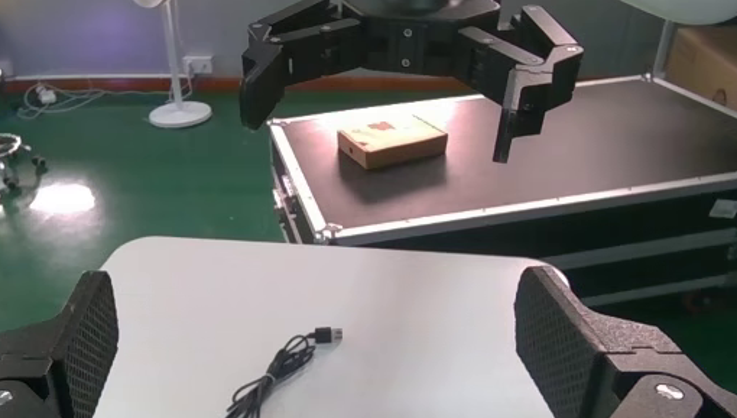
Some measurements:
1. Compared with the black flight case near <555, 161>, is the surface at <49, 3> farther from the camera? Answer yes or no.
Yes
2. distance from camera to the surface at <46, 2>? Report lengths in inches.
Roughly 132.1 in.
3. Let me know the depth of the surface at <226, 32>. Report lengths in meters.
The surface at <226, 32> sits about 3.467 m away.
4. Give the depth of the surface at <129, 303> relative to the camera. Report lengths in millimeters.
The surface at <129, 303> sits about 702 mm away.
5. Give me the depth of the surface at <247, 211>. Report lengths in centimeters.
It's roughly 250.3 cm from the lens.
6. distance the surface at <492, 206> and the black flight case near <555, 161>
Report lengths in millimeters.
It comes to 304 mm.
